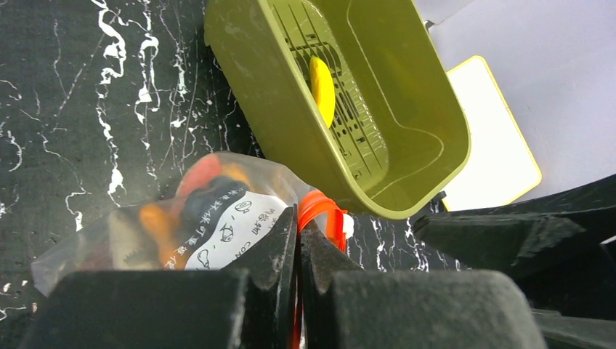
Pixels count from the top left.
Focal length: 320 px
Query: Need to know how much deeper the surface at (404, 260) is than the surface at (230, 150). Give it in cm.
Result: 14.4 cm
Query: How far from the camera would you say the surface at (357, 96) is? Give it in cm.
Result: 56.2 cm
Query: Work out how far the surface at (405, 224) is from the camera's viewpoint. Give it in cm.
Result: 58.9 cm
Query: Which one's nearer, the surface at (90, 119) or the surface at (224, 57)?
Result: the surface at (90, 119)
